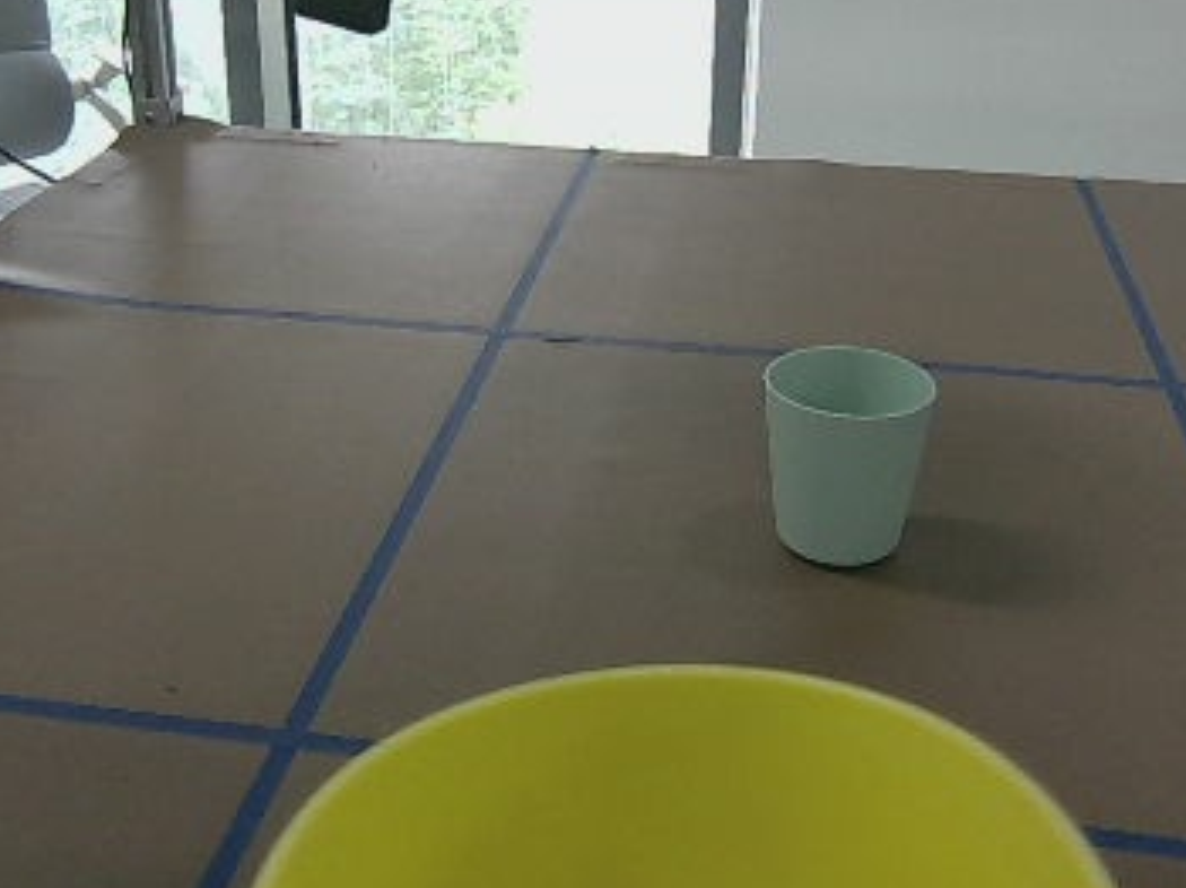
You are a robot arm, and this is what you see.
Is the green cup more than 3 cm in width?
Yes.
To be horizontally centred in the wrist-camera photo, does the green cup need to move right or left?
left
